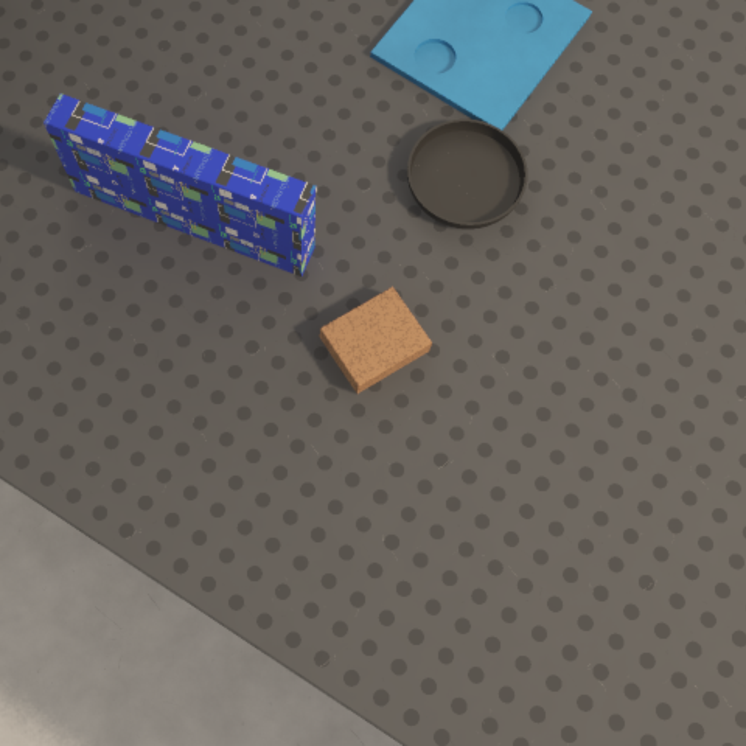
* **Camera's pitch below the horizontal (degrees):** 71 degrees
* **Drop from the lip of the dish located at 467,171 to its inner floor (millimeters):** 13 mm
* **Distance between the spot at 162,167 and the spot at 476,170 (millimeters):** 307 mm
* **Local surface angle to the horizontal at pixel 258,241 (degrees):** 90 degrees
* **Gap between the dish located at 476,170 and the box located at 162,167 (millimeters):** 104 mm
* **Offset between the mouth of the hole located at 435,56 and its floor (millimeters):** 6 mm
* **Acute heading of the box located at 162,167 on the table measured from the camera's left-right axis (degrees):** 21 degrees
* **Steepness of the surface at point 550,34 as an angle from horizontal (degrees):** 0 degrees
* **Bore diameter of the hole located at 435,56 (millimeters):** 41 mm
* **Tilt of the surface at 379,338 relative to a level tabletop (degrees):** 0 degrees
